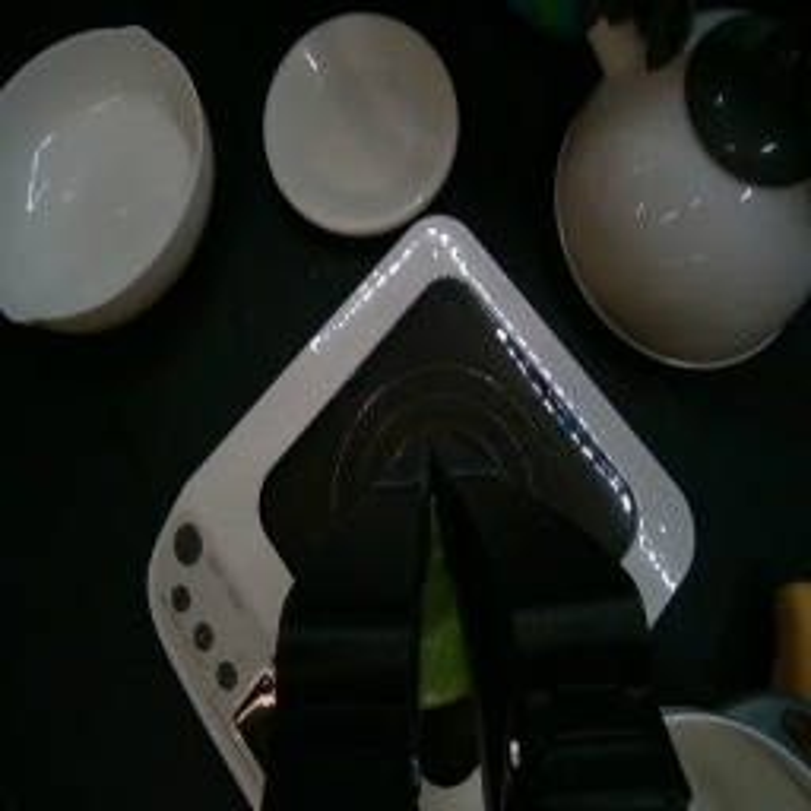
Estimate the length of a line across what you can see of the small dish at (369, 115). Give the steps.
Physical span ≈ 9.6 cm
Opposite edges: (264, 125), (457, 125)
Span in the image = 457 - 264 = 193 px
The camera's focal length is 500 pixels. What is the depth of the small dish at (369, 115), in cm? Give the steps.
Distance from the camera = focal length × physical span / span in the image = 500 × 9.6 / 193 = 24.9 cm
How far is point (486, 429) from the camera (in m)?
0.191
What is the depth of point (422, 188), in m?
0.237
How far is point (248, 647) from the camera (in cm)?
17.8
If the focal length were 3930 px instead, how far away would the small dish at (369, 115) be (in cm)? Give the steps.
Distance from the camera = focal length × physical span / span in the image = 3930 × 9.6 / 193 = 195.5 cm
